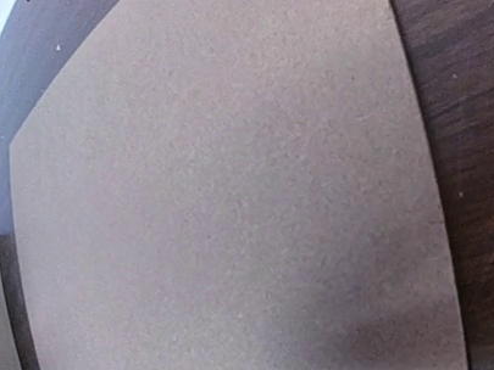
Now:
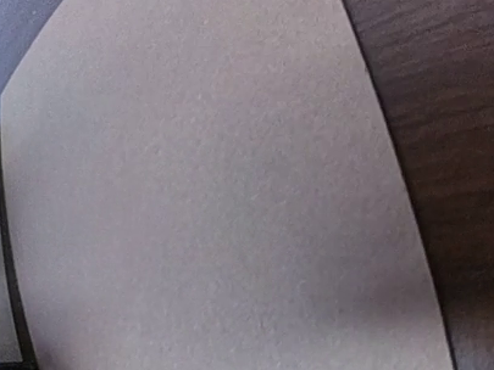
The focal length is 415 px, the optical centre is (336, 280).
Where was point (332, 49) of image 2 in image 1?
[208, 227]
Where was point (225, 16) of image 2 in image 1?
[127, 182]
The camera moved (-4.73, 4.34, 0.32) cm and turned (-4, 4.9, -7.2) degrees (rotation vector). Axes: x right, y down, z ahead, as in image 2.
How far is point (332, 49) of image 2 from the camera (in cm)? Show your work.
Same point in image 1: (208, 227)
Lens distortion: too large to triangulate
Depth ≈ 12.0 cm
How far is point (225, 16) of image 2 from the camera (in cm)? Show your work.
Same point in image 1: (127, 182)
Lens distortion: too large to triangulate
Depth ≈ 13.7 cm
